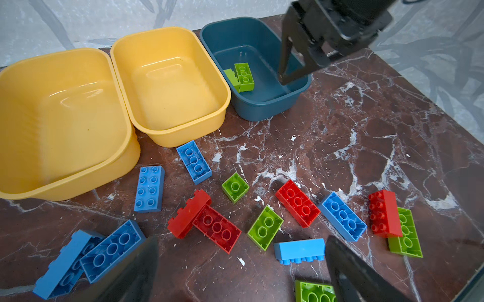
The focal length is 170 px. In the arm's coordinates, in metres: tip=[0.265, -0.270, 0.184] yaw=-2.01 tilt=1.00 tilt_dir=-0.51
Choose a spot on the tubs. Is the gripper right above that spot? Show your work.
Tubs: at (183, 133)
Going straight down, the gripper lands at: (226, 253)
Offset right in the image ≈ -0.077 m
Offset up in the image ≈ 0.156 m
Image right, in the arm's axes = (cos(yaw), sin(yaw)) = (cos(-2.01), sin(-2.01)) = (-0.425, -0.905)
Image up, in the arm's axes = (-sin(yaw), cos(yaw)) = (0.905, -0.425)
Move = offset right × image right + offset up × image up = -0.077 × (-0.425, -0.905) + 0.156 × (0.905, -0.425) = (0.174, 0.003) m
Goal = tip + move = (0.265, -0.270) + (0.174, 0.003) = (0.439, -0.267) m
Length of the move = √(0.174² + 0.003²) = 0.174 m
Lined up (within 0.02 m)? 0.174 ≥ 0.02, so no
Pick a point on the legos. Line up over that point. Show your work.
Legos: at (297, 202)
Going straight down, the gripper lands at: (226, 253)
Offset right in the image ≈ 0.109 m
Offset up in the image ≈ 0.066 m
Image right, in the arm's axes = (cos(yaw), sin(yaw)) = (cos(-2.01), sin(-2.01)) = (-0.425, -0.905)
Image up, in the arm's axes = (-sin(yaw), cos(yaw)) = (0.905, -0.425)
Move = offset right × image right + offset up × image up = 0.109 × (-0.425, -0.905) + 0.066 × (0.905, -0.425) = (0.013, -0.127) m
Goal = tip + move = (0.265, -0.270) + (0.013, -0.127) = (0.278, -0.397) m
Length of the move = √(0.013² + (-0.127)²) = 0.128 m
Lined up to begin with (within 0.02 m)? 0.128 ≥ 0.02, so no
